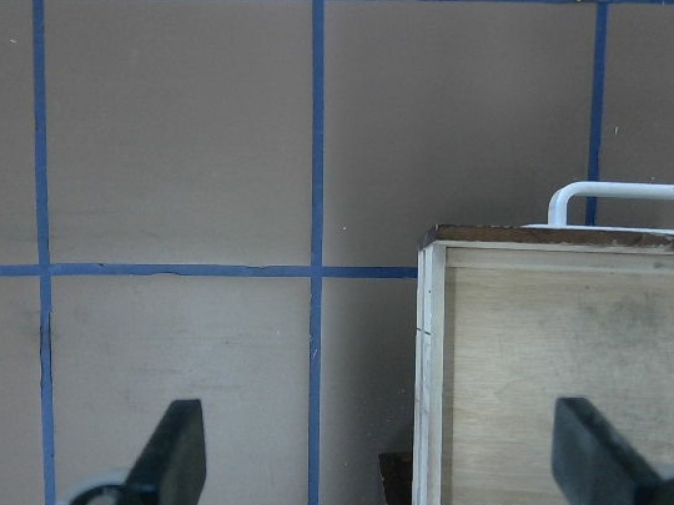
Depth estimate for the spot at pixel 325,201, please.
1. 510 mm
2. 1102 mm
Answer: 1
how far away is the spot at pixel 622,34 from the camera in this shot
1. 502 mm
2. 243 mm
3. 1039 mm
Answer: 1
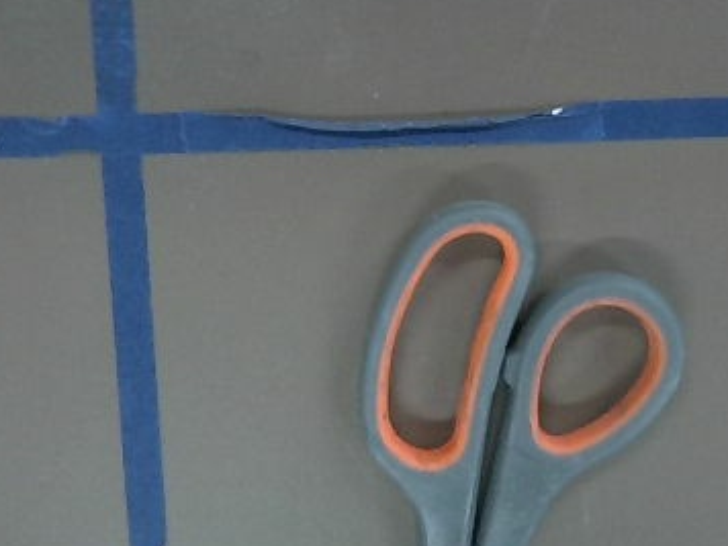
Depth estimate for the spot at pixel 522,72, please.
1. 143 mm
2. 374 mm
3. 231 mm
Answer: 3
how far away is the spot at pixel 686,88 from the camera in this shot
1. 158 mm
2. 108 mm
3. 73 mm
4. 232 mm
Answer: 4
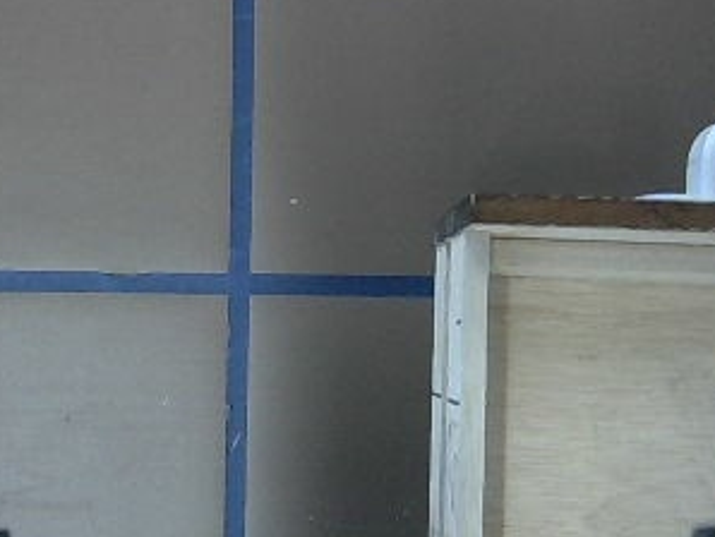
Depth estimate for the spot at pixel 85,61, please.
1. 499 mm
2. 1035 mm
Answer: 1
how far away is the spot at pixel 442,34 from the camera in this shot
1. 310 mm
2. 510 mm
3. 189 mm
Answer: 2
